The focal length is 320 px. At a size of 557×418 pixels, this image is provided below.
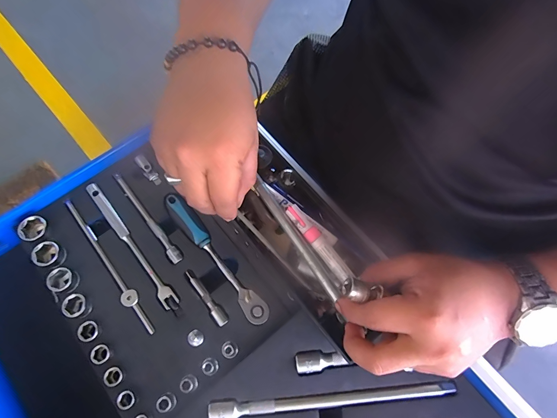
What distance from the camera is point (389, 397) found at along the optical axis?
0.32m

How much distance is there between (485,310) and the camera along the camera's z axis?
23.2 cm

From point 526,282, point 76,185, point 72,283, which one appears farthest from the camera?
point 76,185

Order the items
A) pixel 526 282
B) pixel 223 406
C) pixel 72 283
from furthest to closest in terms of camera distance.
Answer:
pixel 72 283 > pixel 223 406 > pixel 526 282

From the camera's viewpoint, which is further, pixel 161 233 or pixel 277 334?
pixel 161 233

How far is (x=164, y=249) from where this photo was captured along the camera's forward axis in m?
0.38

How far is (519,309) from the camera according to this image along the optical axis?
0.772 ft

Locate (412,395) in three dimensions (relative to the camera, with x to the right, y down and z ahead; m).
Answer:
(0.135, 0.188, 0.314)

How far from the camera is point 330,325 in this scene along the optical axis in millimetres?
317

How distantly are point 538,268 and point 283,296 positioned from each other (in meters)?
0.23

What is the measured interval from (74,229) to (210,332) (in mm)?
203

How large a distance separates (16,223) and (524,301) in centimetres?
51.5

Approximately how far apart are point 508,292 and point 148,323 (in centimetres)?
33.8

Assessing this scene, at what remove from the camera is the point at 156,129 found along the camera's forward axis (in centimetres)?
26.6

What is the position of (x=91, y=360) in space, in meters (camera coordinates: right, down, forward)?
(-0.187, 0.152, 0.322)

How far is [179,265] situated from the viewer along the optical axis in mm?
367

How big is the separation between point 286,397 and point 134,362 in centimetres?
15.8

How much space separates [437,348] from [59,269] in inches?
14.84

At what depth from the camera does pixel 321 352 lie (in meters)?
0.33

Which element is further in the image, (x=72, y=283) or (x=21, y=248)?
(x=21, y=248)

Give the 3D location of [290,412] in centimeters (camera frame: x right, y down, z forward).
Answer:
(1.2, 20.3, 31.3)

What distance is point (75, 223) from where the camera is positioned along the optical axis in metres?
0.39
